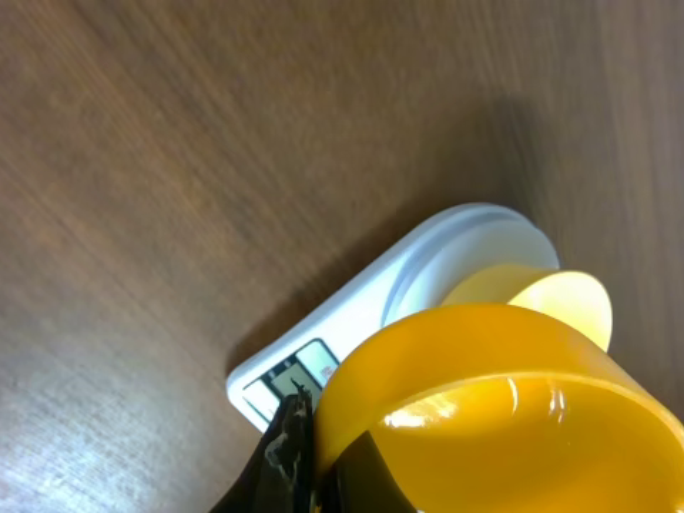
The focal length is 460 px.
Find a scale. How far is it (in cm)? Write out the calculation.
Position in the image: (478, 235)
Endpoints: (229, 392), (530, 222)
Apparent size = sqrt((530 - 229)**2 + (392 - 222)**2) = 346 px
Real size ~ 21.0 cm
Distance = focal length * real size / apparent size = 460 * 21.0 / 346 = 27.9 cm
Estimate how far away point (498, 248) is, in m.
0.281
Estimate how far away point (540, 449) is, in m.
0.105
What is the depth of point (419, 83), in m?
0.264
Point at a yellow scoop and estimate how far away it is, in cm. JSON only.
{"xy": [513, 422], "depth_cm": 10.6}
